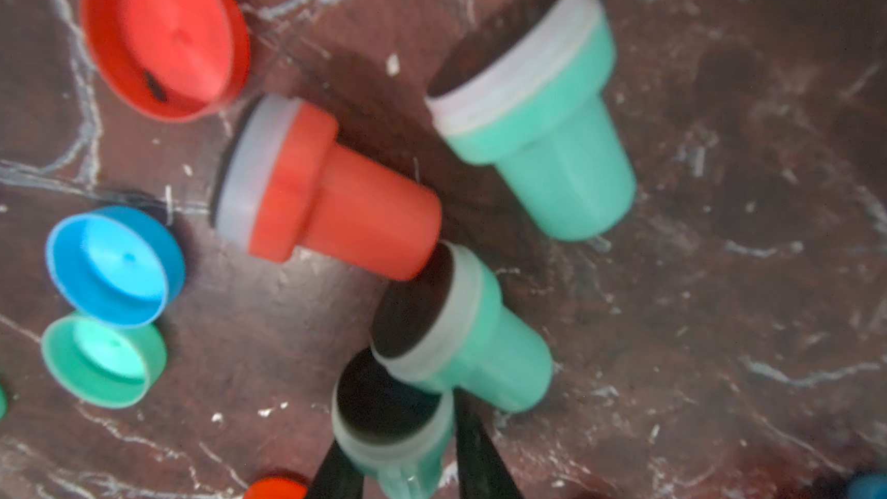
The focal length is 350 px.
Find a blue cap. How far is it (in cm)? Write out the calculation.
Location: (113, 254)
Edges: (72, 305), (156, 221)
Size in pixels = √((156 - 72)² + (305 - 221)²) = 119 px
Physical size ≈ 2.8 cm
Distance from the camera = focal length · physical size / size in pixels = 350 · 2.8 / 119 = 8.2 cm
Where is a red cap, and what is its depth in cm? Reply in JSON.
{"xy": [161, 15], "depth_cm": 6.3}
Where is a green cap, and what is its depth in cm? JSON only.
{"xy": [106, 363], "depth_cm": 9.6}
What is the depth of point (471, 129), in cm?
4.9
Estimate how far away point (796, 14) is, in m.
0.060
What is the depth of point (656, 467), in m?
0.100
